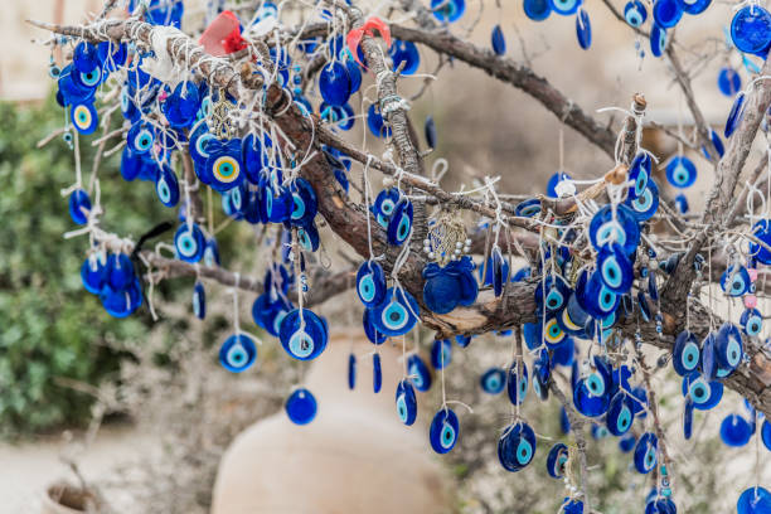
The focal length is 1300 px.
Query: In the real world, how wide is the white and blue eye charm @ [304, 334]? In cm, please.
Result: 4.9 centimeters
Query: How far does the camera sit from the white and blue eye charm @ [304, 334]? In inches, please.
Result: 50.7 inches
